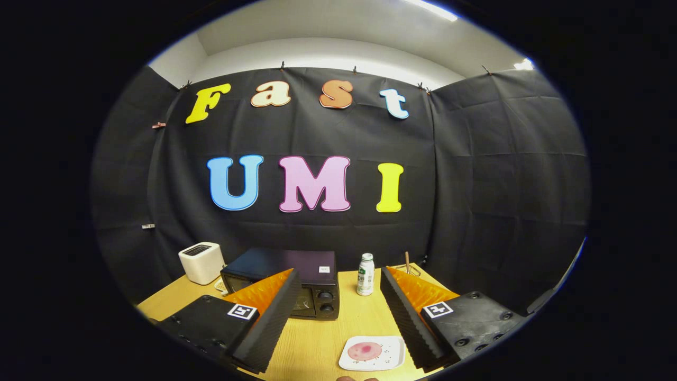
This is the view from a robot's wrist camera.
point (458, 91) z-depth: 796 mm.
point (229, 190) z distance from camera: 767 mm.
range offset point (428, 93) behind point (264, 175): 234 mm.
point (344, 272) camera distance: 751 mm.
point (439, 139) distance from viewpoint: 1027 mm.
